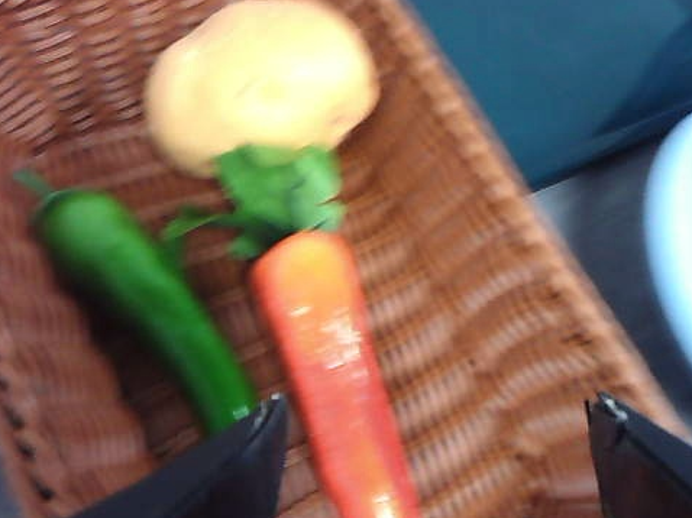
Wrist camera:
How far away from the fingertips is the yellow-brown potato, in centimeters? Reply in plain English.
Approximately 17.2 centimetres.
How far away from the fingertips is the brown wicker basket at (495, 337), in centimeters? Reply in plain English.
Approximately 14.7 centimetres.
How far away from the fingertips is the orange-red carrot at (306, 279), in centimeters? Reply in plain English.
Approximately 12.4 centimetres.
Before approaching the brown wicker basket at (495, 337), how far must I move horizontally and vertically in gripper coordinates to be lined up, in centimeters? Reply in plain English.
Shift 2.3 centimetres right and 4.7 centimetres down.
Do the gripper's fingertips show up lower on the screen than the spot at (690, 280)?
Yes.
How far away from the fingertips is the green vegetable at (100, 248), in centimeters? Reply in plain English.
Approximately 16.3 centimetres.
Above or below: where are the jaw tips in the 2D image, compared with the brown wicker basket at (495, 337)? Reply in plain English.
In the 2D image, the jaw tips are below the brown wicker basket at (495, 337).
